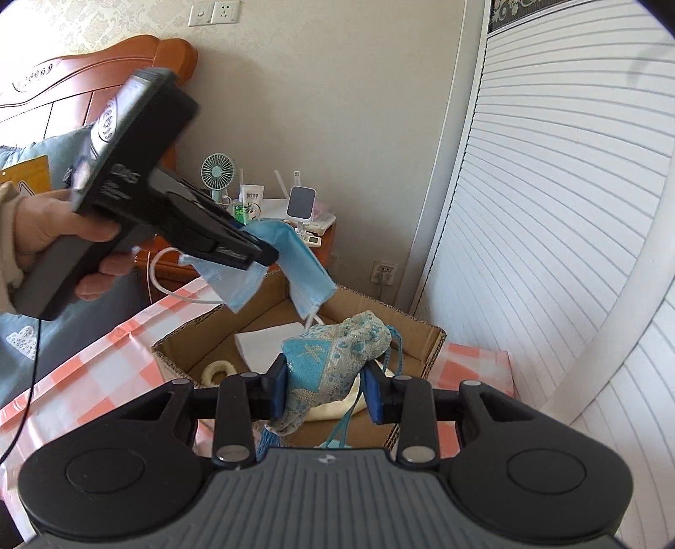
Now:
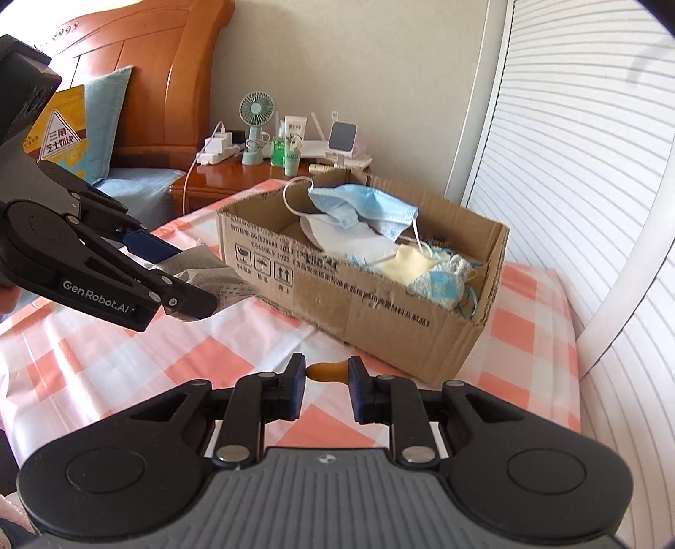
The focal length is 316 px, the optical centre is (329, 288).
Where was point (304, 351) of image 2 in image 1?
hidden
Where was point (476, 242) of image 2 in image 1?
[414, 344]
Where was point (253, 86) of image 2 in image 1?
[216, 146]
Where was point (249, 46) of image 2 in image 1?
[214, 100]
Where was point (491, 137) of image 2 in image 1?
[458, 190]
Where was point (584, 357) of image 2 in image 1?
hidden
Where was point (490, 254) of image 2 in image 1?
[428, 356]
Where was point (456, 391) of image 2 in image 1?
on the gripper
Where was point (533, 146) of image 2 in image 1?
[496, 211]
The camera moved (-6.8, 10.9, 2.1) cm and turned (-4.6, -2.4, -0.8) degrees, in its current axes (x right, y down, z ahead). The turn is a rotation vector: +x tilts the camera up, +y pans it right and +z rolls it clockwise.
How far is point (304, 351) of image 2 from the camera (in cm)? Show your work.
In image 1: hidden, so can't triangulate
Depth ≈ 26.0 cm
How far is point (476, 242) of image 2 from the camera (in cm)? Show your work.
In image 1: (414, 344)
Lens distortion: too large to triangulate
Depth ≈ 39.6 cm
